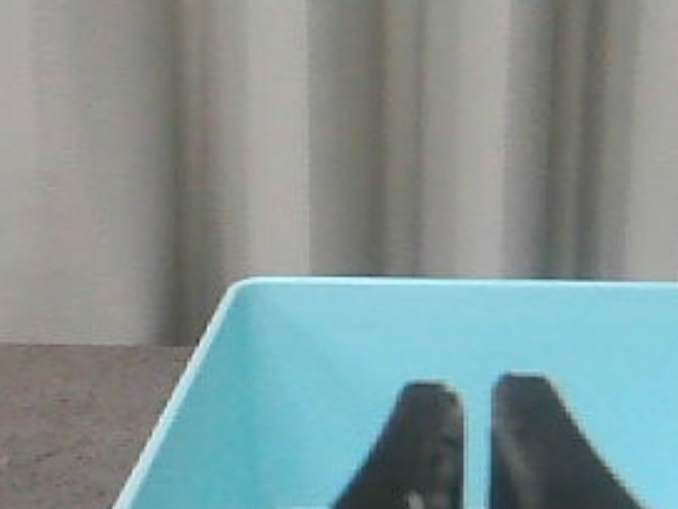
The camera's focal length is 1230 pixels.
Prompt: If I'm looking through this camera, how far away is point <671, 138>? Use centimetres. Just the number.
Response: 64.2

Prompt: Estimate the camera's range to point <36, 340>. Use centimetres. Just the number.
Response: 72.0

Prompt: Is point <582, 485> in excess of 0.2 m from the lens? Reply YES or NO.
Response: NO

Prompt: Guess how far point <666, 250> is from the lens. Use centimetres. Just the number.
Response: 66.0

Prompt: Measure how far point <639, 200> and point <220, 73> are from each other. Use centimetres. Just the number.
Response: 24.2

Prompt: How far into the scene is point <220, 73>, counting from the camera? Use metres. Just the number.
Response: 0.685

